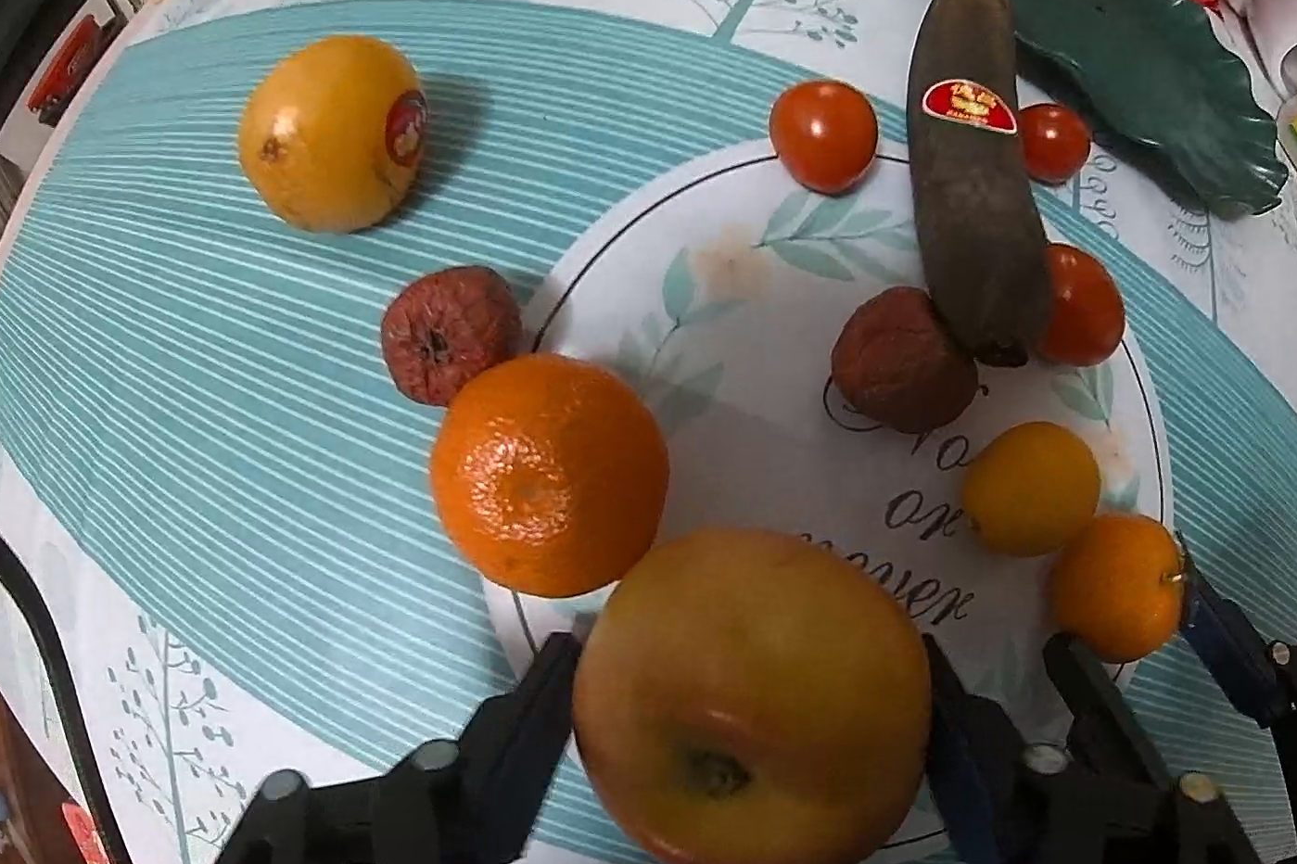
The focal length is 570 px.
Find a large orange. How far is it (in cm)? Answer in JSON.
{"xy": [548, 459], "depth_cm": 8.9}
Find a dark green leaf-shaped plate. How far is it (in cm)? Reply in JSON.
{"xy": [1145, 99], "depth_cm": 12.2}
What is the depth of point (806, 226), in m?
0.134
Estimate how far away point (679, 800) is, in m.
0.080
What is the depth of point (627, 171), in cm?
12.8
